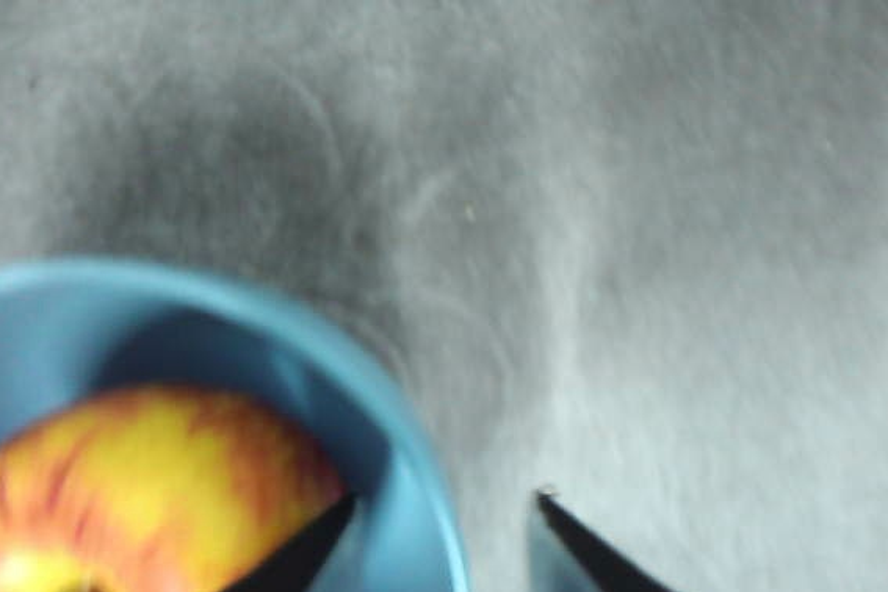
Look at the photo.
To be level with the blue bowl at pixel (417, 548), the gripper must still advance 0.9 centimeters.
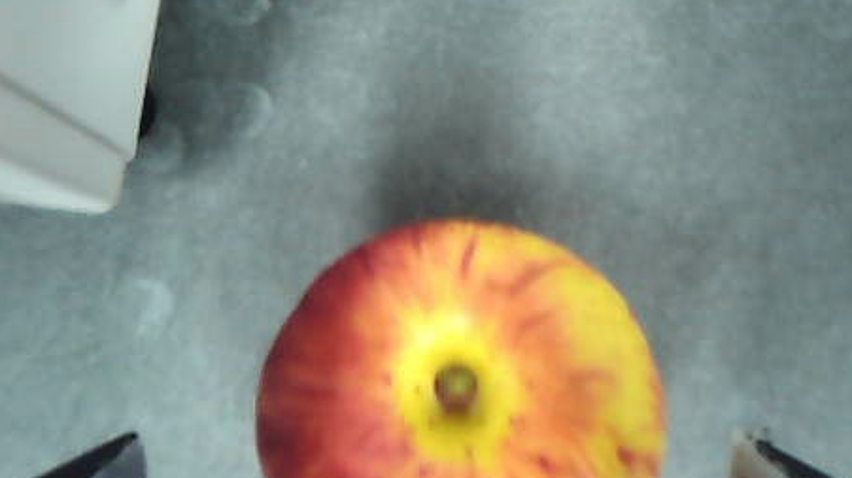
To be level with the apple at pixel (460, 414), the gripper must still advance 1.2 centimeters.
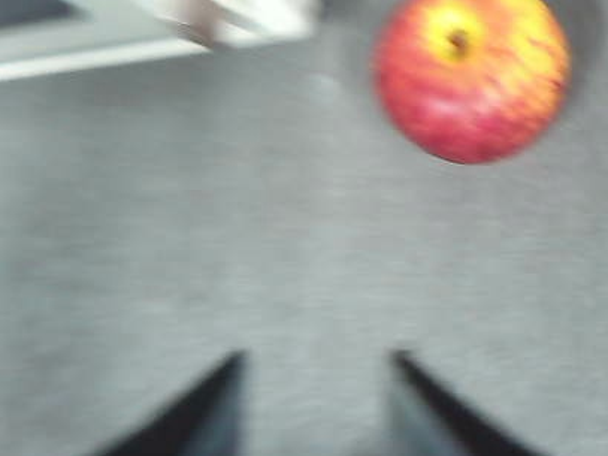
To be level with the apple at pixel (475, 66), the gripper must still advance 14.2 centimeters.
